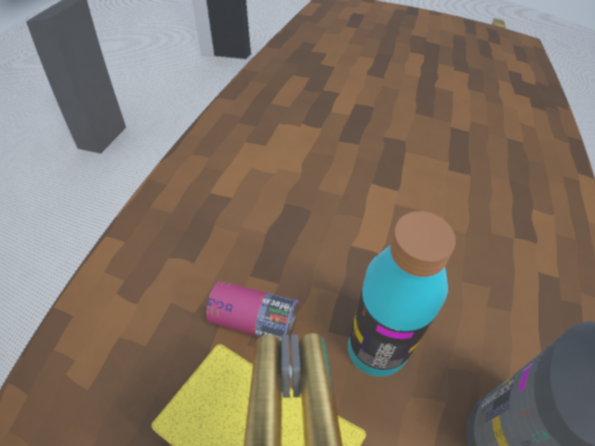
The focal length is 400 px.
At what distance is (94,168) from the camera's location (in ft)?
5.388

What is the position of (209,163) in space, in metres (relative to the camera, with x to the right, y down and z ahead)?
(-0.095, -0.065, 0.418)

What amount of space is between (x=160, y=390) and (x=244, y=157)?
10.11 inches

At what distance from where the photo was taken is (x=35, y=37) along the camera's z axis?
4.116 feet

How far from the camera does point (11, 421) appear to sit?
23.0 centimetres

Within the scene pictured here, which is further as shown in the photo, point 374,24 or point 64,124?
point 64,124

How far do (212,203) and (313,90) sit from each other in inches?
9.14

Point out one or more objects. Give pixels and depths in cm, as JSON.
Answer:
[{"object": "bottle", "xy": [402, 294], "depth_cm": 19.1}, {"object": "battery", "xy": [251, 310], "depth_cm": 27.0}, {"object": "sponge", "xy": [224, 408], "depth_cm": 22.4}]

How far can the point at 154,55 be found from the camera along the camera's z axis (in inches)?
93.90

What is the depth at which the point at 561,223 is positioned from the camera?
359 millimetres

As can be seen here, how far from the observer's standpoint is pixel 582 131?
184.6 cm

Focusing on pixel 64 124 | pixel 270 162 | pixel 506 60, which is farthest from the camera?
pixel 64 124

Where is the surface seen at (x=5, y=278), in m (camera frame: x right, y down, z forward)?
(-1.143, 0.218, 1.249)

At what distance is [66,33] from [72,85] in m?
0.225

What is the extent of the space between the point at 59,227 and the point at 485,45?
1579 mm

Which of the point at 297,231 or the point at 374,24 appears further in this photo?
the point at 374,24

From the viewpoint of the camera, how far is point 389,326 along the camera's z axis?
208 mm

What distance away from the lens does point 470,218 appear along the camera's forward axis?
364 millimetres
